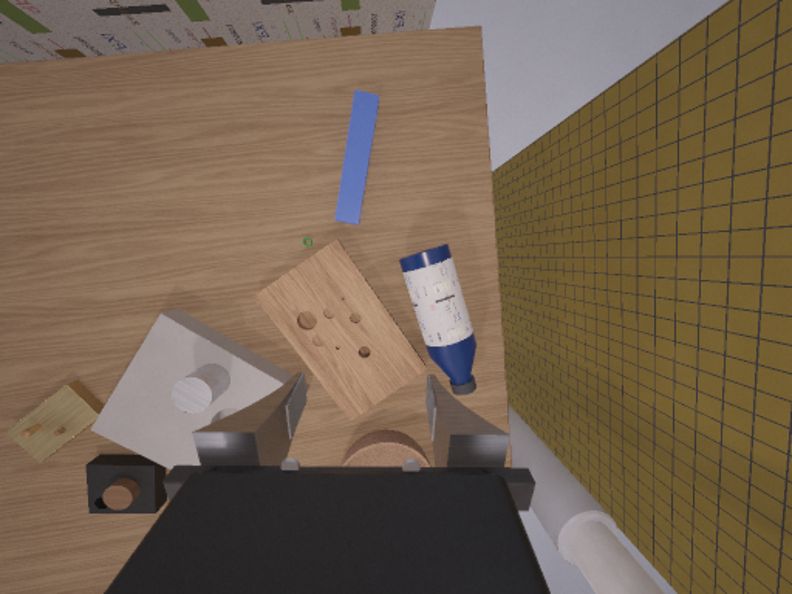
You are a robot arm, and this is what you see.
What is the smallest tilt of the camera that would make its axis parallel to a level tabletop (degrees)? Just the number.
81
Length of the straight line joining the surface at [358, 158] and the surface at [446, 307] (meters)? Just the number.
0.19
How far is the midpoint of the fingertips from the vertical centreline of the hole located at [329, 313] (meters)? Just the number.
0.05
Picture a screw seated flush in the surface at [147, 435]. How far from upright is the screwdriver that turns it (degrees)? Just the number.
0
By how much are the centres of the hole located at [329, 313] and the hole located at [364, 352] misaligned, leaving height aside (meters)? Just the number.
0.06
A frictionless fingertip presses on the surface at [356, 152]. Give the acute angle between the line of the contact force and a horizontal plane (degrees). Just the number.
90
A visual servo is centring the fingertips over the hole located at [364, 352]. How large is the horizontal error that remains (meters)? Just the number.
0.05
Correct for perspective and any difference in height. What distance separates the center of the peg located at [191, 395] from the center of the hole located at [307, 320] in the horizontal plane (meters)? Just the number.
0.12
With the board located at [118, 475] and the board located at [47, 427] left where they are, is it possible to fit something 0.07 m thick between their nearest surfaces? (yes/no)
No.
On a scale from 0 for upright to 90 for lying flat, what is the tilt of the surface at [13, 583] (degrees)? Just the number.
90
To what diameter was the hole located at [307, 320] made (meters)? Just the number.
0.02
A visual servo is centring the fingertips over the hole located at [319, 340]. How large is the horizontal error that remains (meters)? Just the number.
0.07
